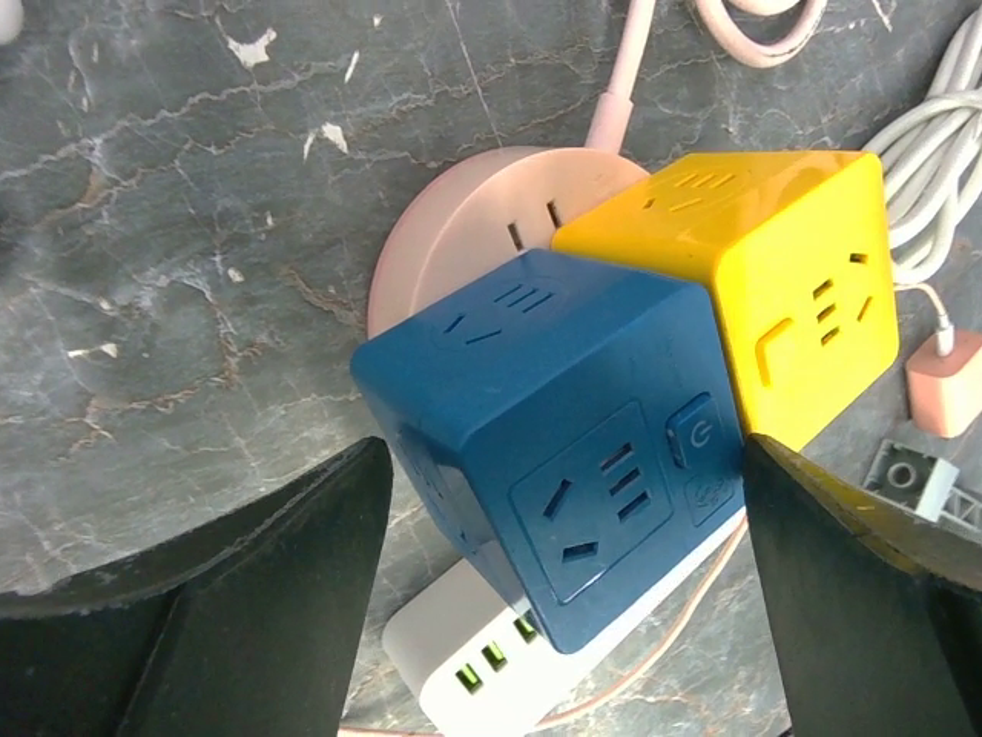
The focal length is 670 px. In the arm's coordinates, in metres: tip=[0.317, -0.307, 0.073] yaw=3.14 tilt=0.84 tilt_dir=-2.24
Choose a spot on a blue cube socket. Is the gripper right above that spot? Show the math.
Blue cube socket: at (545, 384)
Where the gripper would land: (563, 453)
Gap right in the picture ≈ -0.019 m
Gap up in the picture ≈ 0.025 m
Picture right, in the arm's axes = (cos(yaw), sin(yaw)) = (cos(3.14), sin(3.14)) = (-1.000, 0.002)
Picture up, in the arm's axes = (-sin(yaw), cos(yaw)) = (-0.002, -1.000)
Move = gap right × picture right + gap up × picture up = -0.019 × (-1.000, 0.002) + 0.025 × (-0.002, -1.000) = (0.019, -0.025) m
Target = tip + move = (0.317, -0.307) + (0.019, -0.025) = (0.336, -0.332) m
Length of the move = √(0.019² + (-0.025)²) = 0.031 m
Lined up (within 0.02 m)? 0.031 ≥ 0.02, so no
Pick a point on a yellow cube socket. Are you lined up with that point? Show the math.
Yellow cube socket: at (754, 223)
Where the gripper would land: (563, 453)
Gap right in the picture ≈ 0.033 m
Gap up in the picture ≈ 0.050 m
Picture right, in the arm's axes = (cos(yaw), sin(yaw)) = (cos(3.14), sin(3.14)) = (-1.000, 0.002)
Picture up, in the arm's axes = (-sin(yaw), cos(yaw)) = (-0.002, -1.000)
Move = gap right × picture right + gap up × picture up = 0.033 × (-1.000, 0.002) + 0.050 × (-0.002, -1.000) = (-0.033, -0.050) m
Target = tip + move = (0.317, -0.307) + (-0.033, -0.050) = (0.284, -0.357) m
Length of the move = √((-0.033)² + (-0.050)²) = 0.060 m
Lined up (within 0.02 m)? 0.060 ≥ 0.02, so no
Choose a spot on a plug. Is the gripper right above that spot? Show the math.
Plug: at (947, 376)
Where the gripper would land: (563, 453)
Gap right in the picture ≈ 0.263 m
Gap up in the picture ≈ -0.034 m (measured parallel to the ground, though from here the point appears above the landing spot)
Picture right, in the arm's axes = (cos(yaw), sin(yaw)) = (cos(3.14), sin(3.14)) = (-1.000, 0.002)
Picture up, in the arm's axes = (-sin(yaw), cos(yaw)) = (-0.002, -1.000)
Move = gap right × picture right + gap up × picture up = 0.263 × (-1.000, 0.002) + (-0.034) × (-0.002, -1.000) = (-0.263, 0.035) m
Target = tip + move = (0.317, -0.307) + (-0.263, 0.035) = (0.054, -0.272) m
Length of the move = √((-0.263)² + 0.035²) = 0.265 m
Lined up (within 0.02 m)? 0.265 ≥ 0.02, so no
